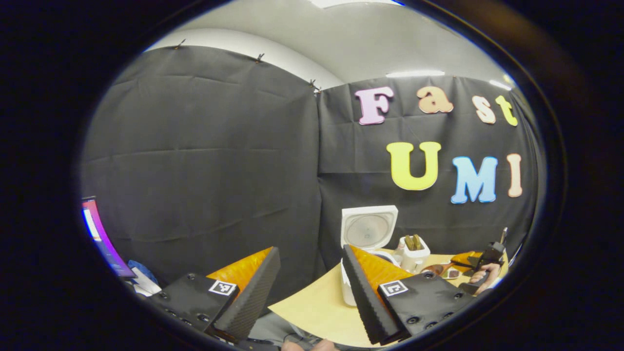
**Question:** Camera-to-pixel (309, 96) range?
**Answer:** The depth at pixel (309, 96) is 118.3 cm.

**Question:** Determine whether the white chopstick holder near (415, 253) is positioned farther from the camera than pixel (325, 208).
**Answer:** no

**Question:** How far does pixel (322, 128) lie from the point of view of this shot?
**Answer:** The distance from the camera to pixel (322, 128) comes out to 123.2 cm.

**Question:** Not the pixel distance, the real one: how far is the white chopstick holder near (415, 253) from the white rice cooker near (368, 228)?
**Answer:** The straight-line distance between the white chopstick holder near (415, 253) and the white rice cooker near (368, 228) is 29.8 cm.

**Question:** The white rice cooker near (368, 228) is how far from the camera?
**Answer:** The white rice cooker near (368, 228) sits 65.7 cm from the camera.

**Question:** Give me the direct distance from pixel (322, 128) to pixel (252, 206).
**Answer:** A straight line from pixel (322, 128) to pixel (252, 206) would be 88.8 cm long.

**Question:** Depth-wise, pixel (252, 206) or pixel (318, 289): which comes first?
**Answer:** Between pixel (252, 206) and pixel (318, 289), the one that comes first in depth is pixel (318, 289).

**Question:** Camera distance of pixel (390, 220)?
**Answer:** From the look of it, pixel (390, 220) is 62.7 cm from the camera.

